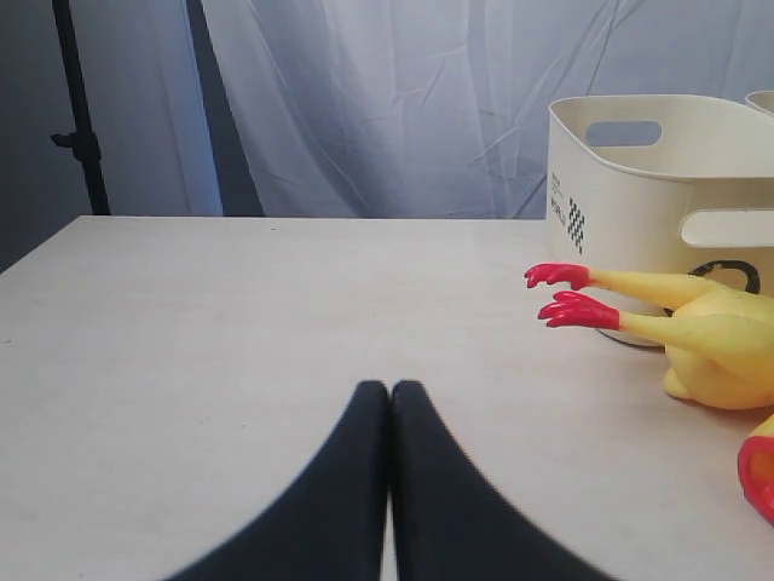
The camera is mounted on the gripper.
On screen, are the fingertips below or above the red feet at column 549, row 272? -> below
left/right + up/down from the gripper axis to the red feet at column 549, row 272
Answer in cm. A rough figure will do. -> right: 11 and down: 7
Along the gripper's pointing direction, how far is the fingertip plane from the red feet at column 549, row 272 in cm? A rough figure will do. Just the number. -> 26
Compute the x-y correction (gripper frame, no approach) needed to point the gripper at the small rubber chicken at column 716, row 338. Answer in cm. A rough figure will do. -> right: 19 and down: 9
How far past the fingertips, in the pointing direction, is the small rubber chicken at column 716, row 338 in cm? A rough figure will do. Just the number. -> 21
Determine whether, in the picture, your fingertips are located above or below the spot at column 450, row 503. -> above
